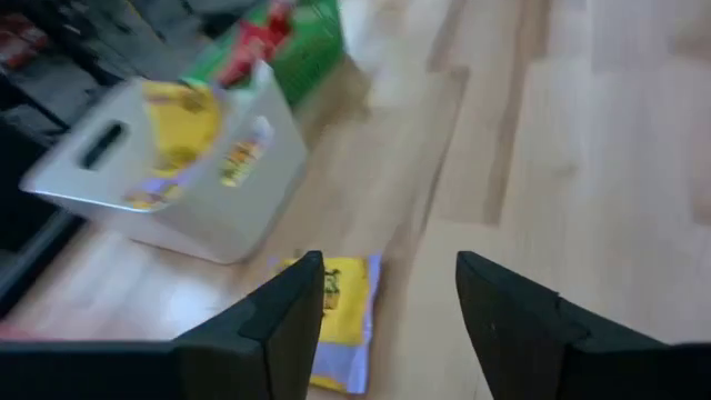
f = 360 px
Q1. how far is the yellow candy at 342,320 off the gripper centerline, left or right? A rough figure will do.
A1. left: 2 cm

Q2. How much distance separates the camera from the yellow candy at 342,320? A rough figure will do.
A2. approximately 20 cm

